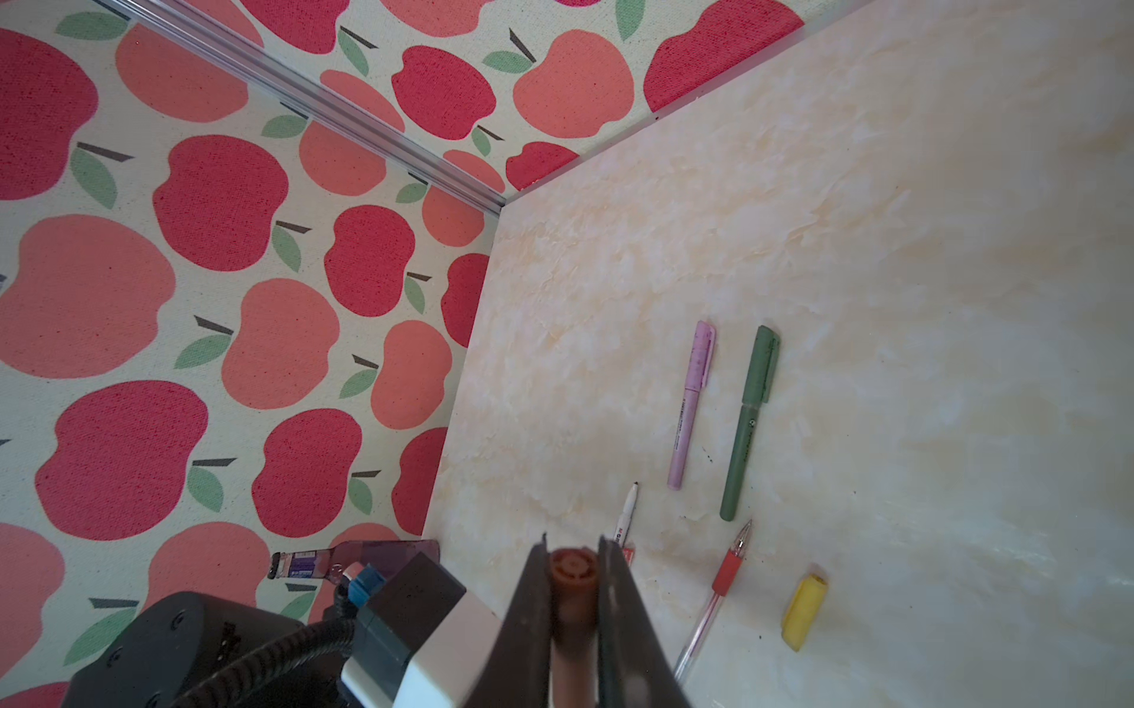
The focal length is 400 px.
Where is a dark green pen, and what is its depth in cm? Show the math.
Position in the image: (765, 350)
Edge pixels: (726, 520), (770, 330)
Size in the image = √((770 - 726)² + (520 - 330)²) = 195 px
Real size ≈ 13.7 cm
Depth = focal length · real size / size in the image = 400 · 13.7 / 195 = 28.1 cm
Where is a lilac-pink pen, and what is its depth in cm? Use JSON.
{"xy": [706, 335], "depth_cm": 34.4}
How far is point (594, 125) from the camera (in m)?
0.580
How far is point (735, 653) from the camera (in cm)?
27.1
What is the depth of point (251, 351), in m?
0.585
